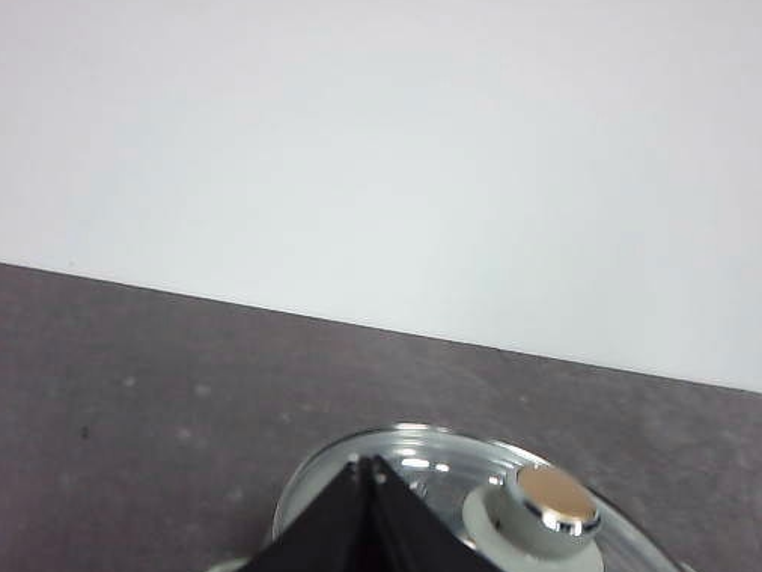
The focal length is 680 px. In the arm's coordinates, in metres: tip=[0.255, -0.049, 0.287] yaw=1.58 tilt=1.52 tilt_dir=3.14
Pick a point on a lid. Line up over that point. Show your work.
Lid: at (476, 498)
Where the gripper would land: below the image
Gap right in the image ≈ 0.089 m
Gap up in the image ≈ 0.163 m
Image right, in the arm's axes = (cos(yaw), sin(yaw)) = (cos(1.58), sin(1.58)) = (-0.009, 1.000)
Image up, in the arm's axes = (-sin(yaw), cos(yaw)) = (-1.000, -0.009)
Move = gap right × image right + gap up × image up = 0.089 × (-0.009, 1.000) + 0.163 × (-1.000, -0.009) = (-0.164, 0.088) m
New position = tip + move = (0.255, -0.049) + (-0.164, 0.088) = (0.091, 0.039) m
Distance to move = √((-0.164)² + 0.088²) = 0.186 m
Lined up already (within 0.02 m)? 0.186 ≥ 0.02, so no
